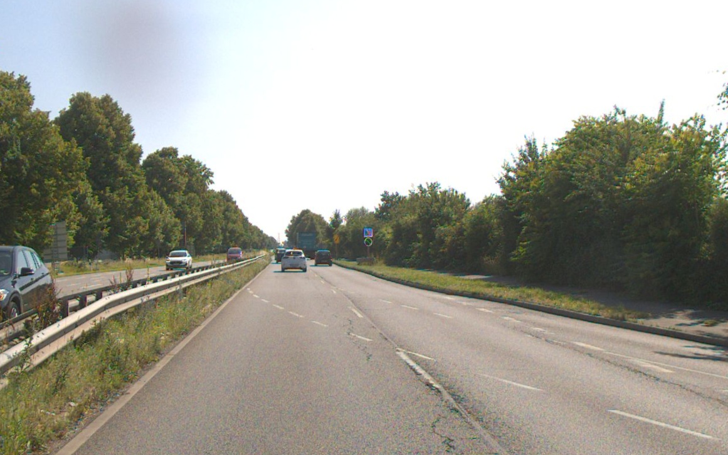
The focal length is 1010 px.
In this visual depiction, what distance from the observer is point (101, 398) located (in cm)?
970

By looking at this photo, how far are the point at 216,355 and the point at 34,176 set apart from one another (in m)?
60.1

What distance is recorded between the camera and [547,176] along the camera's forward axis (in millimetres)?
40742

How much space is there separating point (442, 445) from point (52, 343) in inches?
192

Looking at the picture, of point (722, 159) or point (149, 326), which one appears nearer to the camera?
point (149, 326)

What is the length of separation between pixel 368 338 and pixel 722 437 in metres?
9.27

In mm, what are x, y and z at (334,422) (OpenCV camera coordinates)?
(-264, 1661, 9045)

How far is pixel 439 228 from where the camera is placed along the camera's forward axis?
6937 cm

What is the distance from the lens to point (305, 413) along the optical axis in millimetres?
9568

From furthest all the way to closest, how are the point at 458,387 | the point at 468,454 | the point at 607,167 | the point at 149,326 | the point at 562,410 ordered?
the point at 607,167, the point at 149,326, the point at 458,387, the point at 562,410, the point at 468,454

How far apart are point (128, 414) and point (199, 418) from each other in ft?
2.14

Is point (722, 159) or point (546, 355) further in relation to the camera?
point (722, 159)

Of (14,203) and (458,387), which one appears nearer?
(458,387)

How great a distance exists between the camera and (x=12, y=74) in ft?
246

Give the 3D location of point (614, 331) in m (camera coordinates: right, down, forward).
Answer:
(5.22, 2.07, 21.35)

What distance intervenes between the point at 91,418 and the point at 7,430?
2180 mm

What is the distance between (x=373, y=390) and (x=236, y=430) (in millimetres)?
3004

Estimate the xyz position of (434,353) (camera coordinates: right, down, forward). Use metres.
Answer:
(1.06, 1.82, 15.35)

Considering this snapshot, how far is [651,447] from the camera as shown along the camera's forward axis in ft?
27.2

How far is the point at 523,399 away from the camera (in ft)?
35.3

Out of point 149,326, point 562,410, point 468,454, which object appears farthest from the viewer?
point 149,326

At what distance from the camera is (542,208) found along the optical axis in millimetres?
42352

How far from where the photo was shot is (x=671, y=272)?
2873 centimetres
